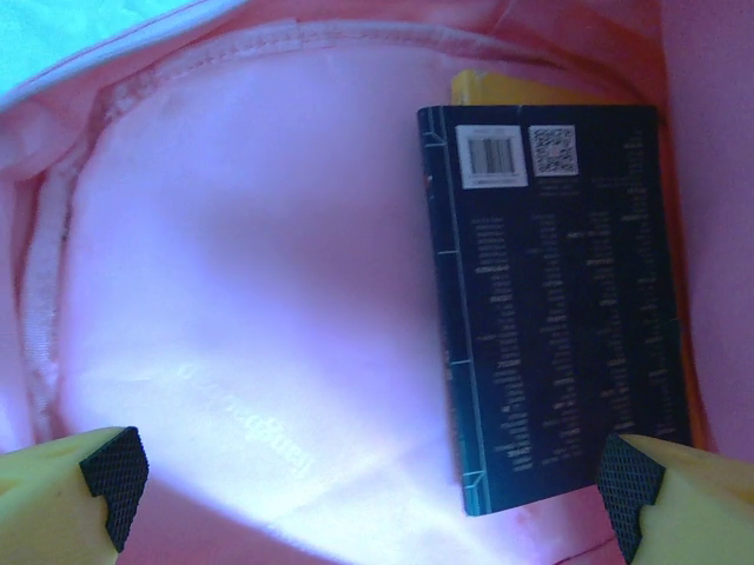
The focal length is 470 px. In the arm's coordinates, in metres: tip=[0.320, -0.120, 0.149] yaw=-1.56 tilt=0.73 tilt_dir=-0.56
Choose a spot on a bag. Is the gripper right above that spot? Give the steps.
Bag: pixel (218, 277)
Going straight down, the gripper lands at: (248, 397)
Offset right in the picture ~ -0.015 m
Offset up in the picture ~ 0.054 m
Picture right, in the arm's axes = (cos(yaw), sin(yaw)) = (cos(-1.56), sin(-1.56)) = (0.011, -1.000)
Picture up, in the arm's axes = (-sin(yaw), cos(yaw)) = (1.000, 0.011)
Move = offset right * picture right + offset up * picture up = -0.015 * (0.011, -1.000) + 0.054 * (1.000, 0.011) = (0.054, 0.016) m
Goal = tip + move = (0.320, -0.120) + (0.054, 0.016) = (0.374, -0.104) m
Distance to move = sqrt(0.054**2 + 0.016**2) = 0.056 m
Lined up (within 0.02 m)? 0.056 >= 0.02, so no
